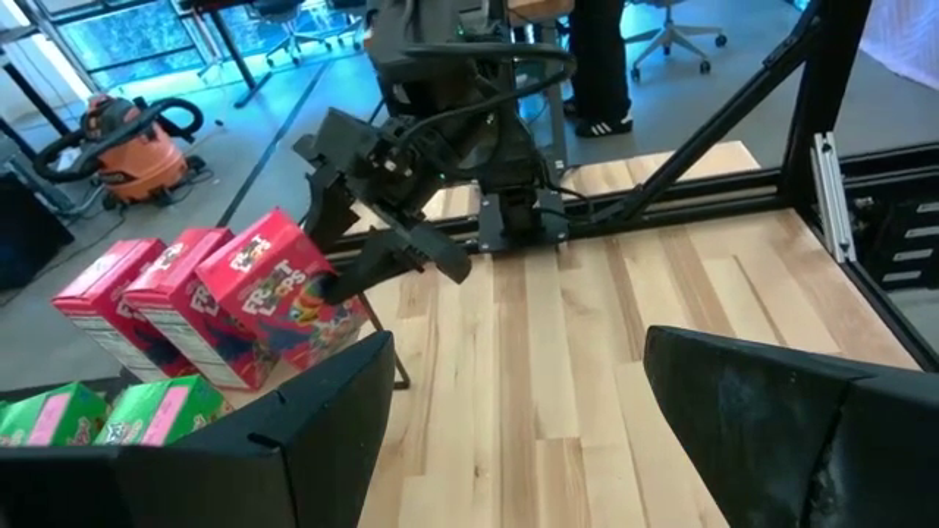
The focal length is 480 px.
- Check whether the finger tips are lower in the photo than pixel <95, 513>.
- no
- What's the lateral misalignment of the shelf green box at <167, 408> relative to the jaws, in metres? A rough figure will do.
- left 0.17 m
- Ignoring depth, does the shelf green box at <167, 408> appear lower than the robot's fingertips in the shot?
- yes
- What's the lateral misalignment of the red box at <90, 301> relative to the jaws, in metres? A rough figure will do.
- left 0.28 m
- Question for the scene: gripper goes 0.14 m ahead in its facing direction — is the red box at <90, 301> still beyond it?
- yes
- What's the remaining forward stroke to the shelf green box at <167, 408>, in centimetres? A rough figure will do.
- 10 cm
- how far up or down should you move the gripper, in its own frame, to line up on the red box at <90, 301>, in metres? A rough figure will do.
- down 0.08 m
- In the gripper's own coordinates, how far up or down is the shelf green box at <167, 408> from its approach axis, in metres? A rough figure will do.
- down 0.09 m
